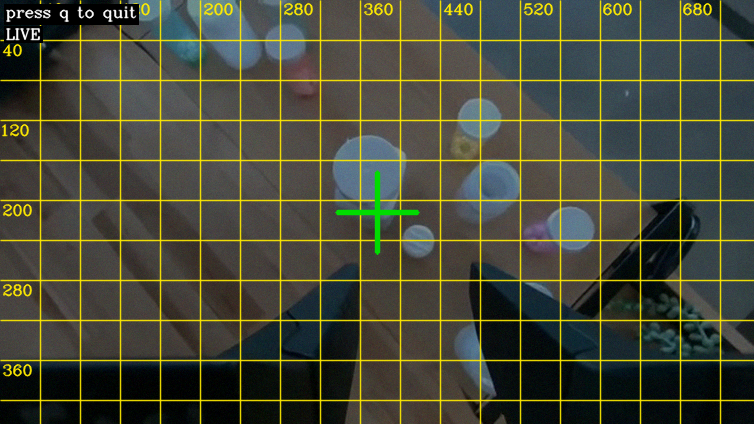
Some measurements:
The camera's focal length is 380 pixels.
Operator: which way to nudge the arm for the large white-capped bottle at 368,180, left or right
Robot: left
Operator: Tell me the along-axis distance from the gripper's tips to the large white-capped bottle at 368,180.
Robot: about 11 centimeters
